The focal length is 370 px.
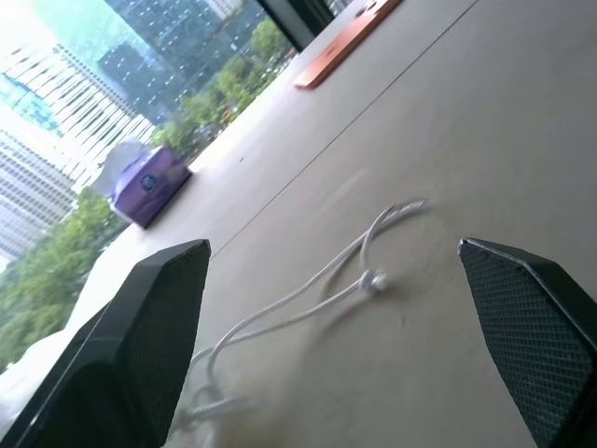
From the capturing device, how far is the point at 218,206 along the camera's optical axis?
1.409ft

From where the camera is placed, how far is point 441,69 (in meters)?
0.274

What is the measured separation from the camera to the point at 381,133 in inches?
10.81

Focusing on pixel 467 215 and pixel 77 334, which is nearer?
pixel 77 334

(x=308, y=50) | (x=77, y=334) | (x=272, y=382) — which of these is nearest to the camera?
(x=77, y=334)

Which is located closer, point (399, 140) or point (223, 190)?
point (399, 140)

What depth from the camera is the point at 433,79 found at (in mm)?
273

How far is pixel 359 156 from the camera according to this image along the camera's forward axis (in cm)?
27.4

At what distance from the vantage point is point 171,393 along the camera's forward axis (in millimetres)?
73

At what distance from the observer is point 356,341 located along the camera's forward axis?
16.3 centimetres

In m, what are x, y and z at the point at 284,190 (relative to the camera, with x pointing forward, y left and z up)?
(0.328, 0.013, 0.030)

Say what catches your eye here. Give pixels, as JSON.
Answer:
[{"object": "cord", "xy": [365, 274]}]

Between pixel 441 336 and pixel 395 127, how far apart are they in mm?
170

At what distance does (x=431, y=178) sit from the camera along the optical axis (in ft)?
0.653

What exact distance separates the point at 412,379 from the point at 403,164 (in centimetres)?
13.4

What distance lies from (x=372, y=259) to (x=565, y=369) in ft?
0.419

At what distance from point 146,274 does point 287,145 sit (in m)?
0.345

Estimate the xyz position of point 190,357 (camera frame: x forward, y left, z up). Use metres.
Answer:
(0.084, 0.025, -0.030)
